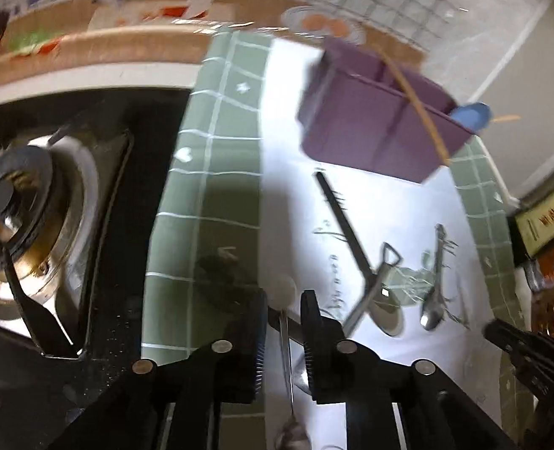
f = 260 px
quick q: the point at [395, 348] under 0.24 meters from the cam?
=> yes
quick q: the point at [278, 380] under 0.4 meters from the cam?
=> yes
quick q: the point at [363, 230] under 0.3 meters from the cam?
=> yes
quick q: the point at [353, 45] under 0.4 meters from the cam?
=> yes
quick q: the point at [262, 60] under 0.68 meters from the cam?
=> yes
